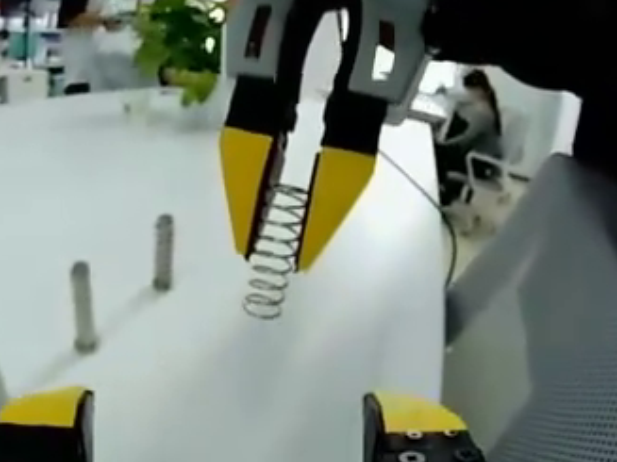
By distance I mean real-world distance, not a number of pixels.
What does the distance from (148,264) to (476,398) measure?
276mm

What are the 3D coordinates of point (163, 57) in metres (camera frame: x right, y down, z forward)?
(-0.302, -0.374, 0.757)

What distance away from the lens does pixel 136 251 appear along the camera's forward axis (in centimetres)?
32.7

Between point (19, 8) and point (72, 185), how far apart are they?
12.573 ft

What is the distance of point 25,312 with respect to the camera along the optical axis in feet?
0.709

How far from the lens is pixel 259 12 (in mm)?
145

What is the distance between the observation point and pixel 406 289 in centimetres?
35.5

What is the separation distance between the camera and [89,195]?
0.419 metres

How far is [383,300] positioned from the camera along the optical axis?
0.332 metres

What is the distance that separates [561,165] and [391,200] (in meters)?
0.326

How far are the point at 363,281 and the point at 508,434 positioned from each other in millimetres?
194

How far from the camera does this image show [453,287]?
37.8 cm

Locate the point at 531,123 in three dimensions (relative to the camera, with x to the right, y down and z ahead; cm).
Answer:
(250.8, -111.8, 380.9)

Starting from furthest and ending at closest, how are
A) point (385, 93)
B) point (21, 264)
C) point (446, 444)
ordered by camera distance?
point (21, 264) > point (385, 93) > point (446, 444)

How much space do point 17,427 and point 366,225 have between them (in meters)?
0.439

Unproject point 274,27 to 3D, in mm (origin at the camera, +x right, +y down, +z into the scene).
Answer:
(-11, -81, 144)

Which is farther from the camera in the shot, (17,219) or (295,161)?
(295,161)

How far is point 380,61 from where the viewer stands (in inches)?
5.58

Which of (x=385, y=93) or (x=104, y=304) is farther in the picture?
(x=104, y=304)

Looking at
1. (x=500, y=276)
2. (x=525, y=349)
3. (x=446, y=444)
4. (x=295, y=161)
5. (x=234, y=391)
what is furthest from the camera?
(x=295, y=161)

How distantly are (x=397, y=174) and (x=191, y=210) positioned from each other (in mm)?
459

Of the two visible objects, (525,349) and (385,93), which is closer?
(385,93)

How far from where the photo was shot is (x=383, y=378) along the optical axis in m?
0.243
